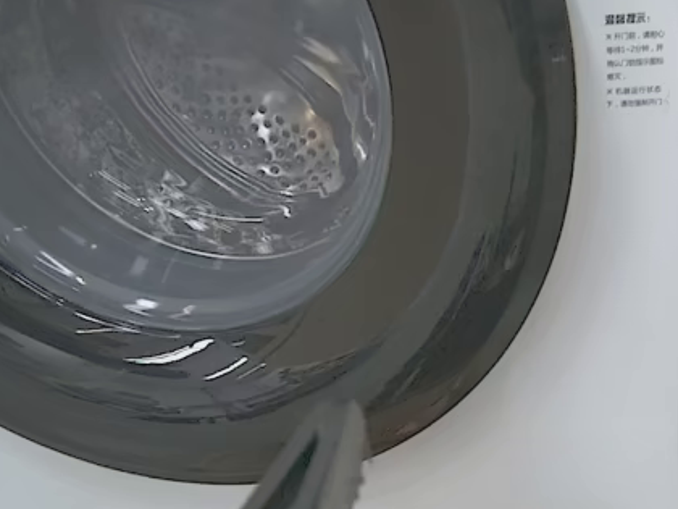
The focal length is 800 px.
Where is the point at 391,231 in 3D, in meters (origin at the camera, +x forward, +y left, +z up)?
(0.418, -0.029, 0.011)

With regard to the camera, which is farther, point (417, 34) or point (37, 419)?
point (37, 419)

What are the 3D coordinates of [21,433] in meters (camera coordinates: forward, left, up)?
(0.563, 0.203, -0.119)

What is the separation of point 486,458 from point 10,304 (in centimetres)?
31.9

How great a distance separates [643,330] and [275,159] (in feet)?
0.79

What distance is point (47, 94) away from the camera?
51.2 cm

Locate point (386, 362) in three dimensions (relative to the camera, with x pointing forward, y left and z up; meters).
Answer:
(0.451, -0.029, -0.063)

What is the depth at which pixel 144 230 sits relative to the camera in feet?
1.75

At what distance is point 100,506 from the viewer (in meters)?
0.62

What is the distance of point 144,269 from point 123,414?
0.09 meters

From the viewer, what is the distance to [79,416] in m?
0.55

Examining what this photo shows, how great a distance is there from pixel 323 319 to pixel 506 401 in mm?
129

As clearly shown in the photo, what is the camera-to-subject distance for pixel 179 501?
1.959 ft

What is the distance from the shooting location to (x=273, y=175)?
0.49 metres

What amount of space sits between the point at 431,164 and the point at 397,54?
2.16 inches

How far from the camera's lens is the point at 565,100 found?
1.150 feet

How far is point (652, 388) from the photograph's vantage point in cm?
45.6

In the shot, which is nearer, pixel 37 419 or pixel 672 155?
pixel 672 155

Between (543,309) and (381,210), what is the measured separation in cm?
11.6

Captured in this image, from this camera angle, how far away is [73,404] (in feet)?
1.78
